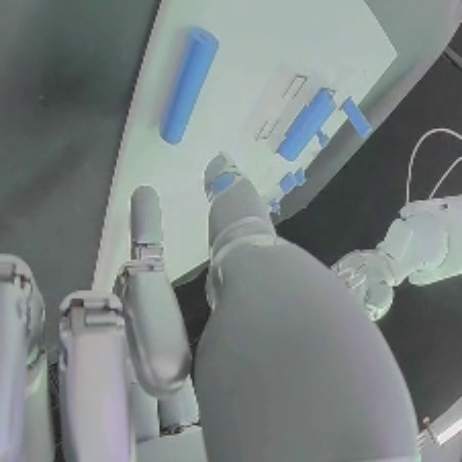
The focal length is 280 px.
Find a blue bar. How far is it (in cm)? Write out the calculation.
Position in the image: (187, 84)
Edges: (172, 143), (205, 32)
Span in pixels = sqrt((205 - 172)^2 + (143 - 32)^2) = 116 px
Actual span: about 4.8 cm
Distance from the camera = focal length * actual span / span in pixels = 280 * 4.8 / 116 = 11.6 cm
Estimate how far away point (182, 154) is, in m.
0.184
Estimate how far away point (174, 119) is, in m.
0.128
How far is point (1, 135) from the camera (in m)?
0.089
